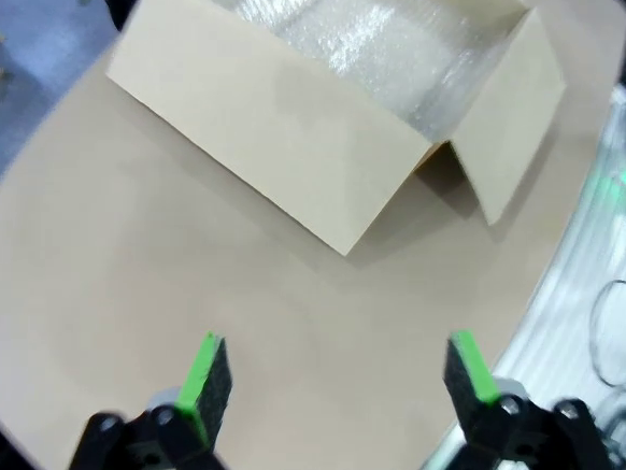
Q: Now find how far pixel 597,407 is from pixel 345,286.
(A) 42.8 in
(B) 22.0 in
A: B
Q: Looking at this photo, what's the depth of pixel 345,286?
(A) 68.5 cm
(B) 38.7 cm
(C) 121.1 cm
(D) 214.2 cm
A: B
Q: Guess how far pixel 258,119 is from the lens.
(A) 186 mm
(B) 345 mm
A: B
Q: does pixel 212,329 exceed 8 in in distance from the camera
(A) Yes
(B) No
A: A
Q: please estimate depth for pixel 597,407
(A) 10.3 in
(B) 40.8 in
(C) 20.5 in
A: C
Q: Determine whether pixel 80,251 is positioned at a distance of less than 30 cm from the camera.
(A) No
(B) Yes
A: A
